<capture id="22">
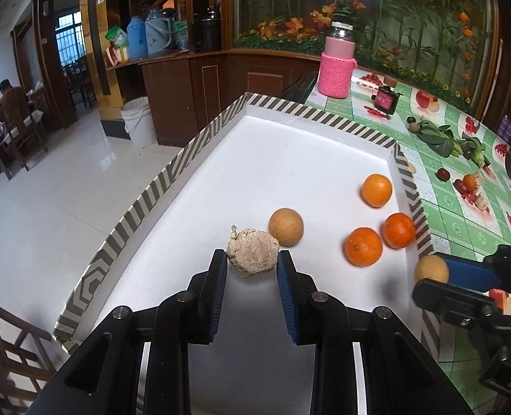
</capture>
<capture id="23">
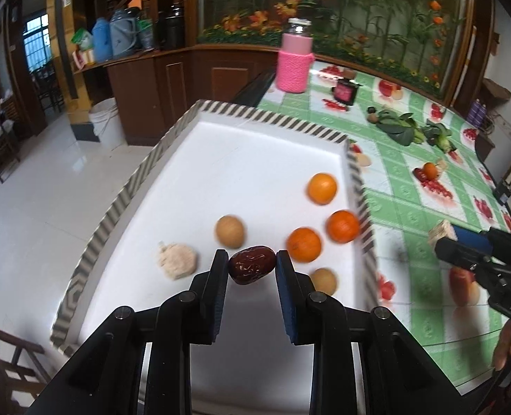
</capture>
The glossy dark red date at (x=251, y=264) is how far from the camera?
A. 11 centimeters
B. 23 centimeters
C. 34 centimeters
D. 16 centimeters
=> A
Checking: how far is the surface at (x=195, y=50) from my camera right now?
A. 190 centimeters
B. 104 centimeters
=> B
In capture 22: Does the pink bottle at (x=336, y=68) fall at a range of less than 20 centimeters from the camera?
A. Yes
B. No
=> B
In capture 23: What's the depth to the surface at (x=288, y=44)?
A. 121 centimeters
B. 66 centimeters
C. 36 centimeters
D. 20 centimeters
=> C
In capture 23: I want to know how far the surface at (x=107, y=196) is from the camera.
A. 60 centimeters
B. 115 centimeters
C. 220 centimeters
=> B
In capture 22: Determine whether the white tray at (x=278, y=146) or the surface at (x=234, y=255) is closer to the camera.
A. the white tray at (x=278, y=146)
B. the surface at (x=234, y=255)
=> B
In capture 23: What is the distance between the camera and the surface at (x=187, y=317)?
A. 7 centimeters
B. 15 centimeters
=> A
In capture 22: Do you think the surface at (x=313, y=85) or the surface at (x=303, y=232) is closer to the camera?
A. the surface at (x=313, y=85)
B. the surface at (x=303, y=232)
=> B
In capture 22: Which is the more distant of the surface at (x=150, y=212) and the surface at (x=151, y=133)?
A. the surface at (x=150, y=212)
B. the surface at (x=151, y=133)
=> B
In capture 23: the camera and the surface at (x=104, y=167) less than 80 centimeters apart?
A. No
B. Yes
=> A
